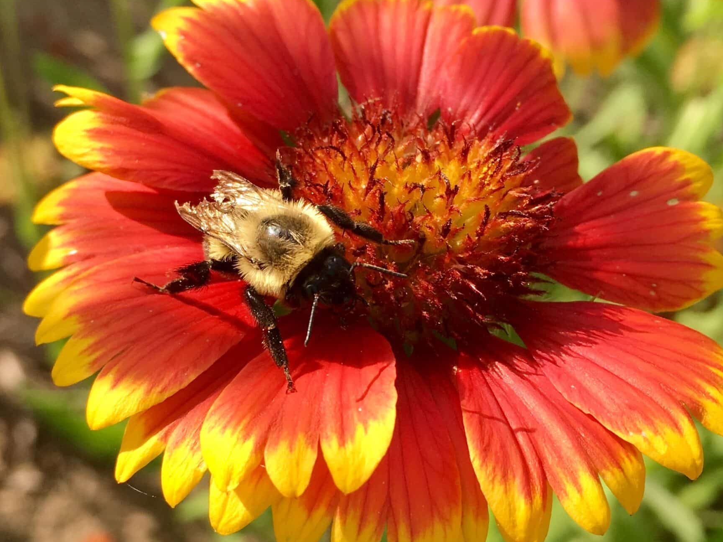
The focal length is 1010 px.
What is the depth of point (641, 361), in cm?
8.0
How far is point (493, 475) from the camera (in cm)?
7.3
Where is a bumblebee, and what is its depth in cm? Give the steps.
Position in the image: (273, 250)
Edge pixels: (177, 211), (404, 276)
Size in the image = sqrt((404 - 177)**2 + (276 - 211)**2) = 236 px
Real size ~ 1.9 cm
Distance = focal length * real size / size in the image = 1010 * 1.9 / 236 = 8.1 cm
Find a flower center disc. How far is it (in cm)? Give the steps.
Position in the image: (428, 211)
Edge pixels: (308, 128), (522, 295)
Size in the image = sqrt((522 - 308)**2 + (295 - 128)**2) = 271 px
Real size ~ 2.3 cm
Distance = focal length * real size / size in the image = 1010 * 2.3 / 271 = 8.6 cm
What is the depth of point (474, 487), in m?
0.075
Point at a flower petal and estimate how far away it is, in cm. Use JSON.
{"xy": [637, 377], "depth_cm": 7.9}
